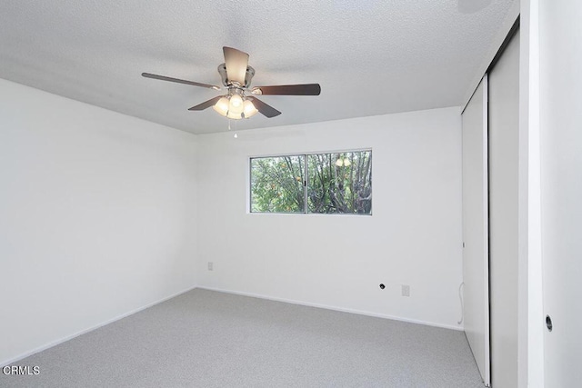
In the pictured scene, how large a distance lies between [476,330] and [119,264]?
359 cm

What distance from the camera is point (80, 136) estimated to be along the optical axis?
112 inches

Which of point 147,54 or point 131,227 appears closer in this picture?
point 147,54

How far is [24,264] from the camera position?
2422 millimetres

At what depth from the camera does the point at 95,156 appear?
298cm

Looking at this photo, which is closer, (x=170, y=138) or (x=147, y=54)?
(x=147, y=54)

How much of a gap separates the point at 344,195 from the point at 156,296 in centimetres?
276

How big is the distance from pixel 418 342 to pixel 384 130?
87.5 inches

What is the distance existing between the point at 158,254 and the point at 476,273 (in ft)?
11.6

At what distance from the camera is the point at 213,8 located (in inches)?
55.9

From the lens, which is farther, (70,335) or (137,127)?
(137,127)

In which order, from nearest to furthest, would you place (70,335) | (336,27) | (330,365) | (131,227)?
(336,27) < (330,365) < (70,335) < (131,227)

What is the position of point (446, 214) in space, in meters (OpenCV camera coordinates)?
(1.64, 0.22, 2.99)

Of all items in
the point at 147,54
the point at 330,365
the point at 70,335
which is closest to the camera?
the point at 147,54

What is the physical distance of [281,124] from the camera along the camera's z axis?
371 centimetres

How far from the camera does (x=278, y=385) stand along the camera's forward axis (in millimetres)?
2057

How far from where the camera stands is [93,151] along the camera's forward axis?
2.95 meters

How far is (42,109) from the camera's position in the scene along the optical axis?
2545 millimetres

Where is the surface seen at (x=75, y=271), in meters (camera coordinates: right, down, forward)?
(-2.14, 0.76, 2.79)

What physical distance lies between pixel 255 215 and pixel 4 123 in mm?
2614

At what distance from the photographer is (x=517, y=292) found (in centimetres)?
142

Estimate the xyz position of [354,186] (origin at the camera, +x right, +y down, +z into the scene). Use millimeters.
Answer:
(793, -91, 3541)

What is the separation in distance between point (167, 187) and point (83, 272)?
139cm
